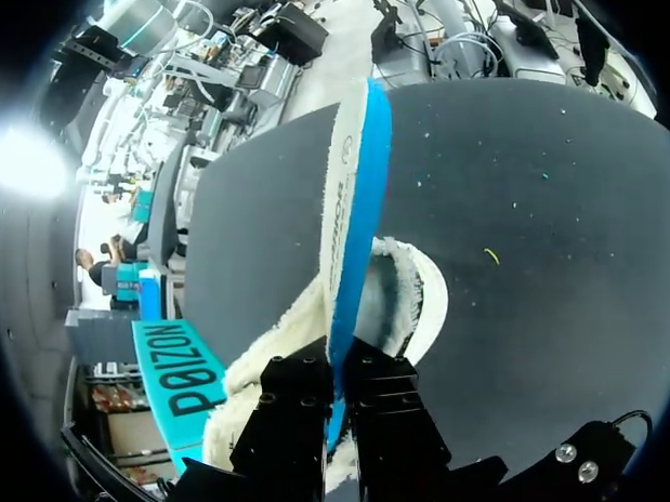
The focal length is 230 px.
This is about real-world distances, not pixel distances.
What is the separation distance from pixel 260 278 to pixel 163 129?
439.4 centimetres

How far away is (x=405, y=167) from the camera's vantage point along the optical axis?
16.5 centimetres

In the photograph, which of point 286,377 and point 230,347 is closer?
point 286,377

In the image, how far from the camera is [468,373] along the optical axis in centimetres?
12.0

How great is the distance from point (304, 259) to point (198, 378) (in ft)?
0.893

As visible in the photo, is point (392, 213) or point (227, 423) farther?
point (392, 213)

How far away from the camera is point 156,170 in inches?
75.28

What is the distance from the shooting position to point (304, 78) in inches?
59.00

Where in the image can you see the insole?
[353,207]

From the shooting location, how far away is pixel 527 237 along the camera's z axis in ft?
0.349

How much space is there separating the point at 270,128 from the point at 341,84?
2.067 feet

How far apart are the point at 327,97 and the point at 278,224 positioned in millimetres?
1447

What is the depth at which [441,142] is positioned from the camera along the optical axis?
14.7 centimetres

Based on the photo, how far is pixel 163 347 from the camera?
1.045ft

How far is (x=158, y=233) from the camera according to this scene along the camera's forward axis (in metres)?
0.983

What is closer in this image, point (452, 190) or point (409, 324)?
point (409, 324)

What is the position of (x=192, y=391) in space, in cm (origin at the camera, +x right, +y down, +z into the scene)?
(-20.9, 20.1, 23.7)

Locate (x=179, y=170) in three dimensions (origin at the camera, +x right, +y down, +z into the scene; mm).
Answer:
(-763, -400, 879)
